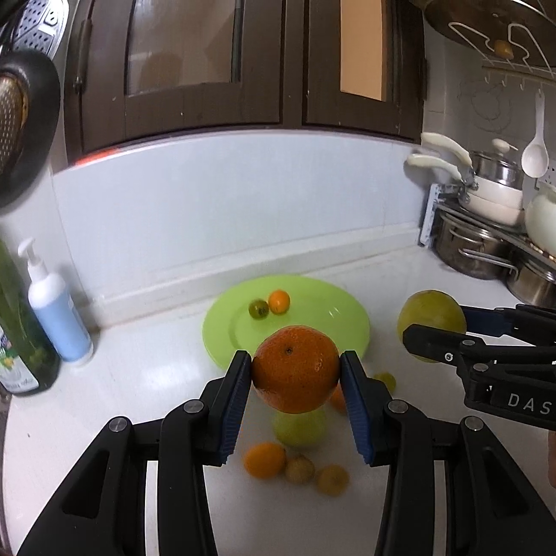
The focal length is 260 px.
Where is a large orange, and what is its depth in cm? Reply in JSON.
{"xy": [294, 369], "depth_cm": 10.6}
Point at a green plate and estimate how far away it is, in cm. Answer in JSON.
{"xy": [320, 306], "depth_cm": 39.4}
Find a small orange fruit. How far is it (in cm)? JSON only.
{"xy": [266, 460], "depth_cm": 18.6}
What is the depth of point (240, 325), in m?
0.356
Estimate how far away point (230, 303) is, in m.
0.378
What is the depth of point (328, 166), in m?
0.414
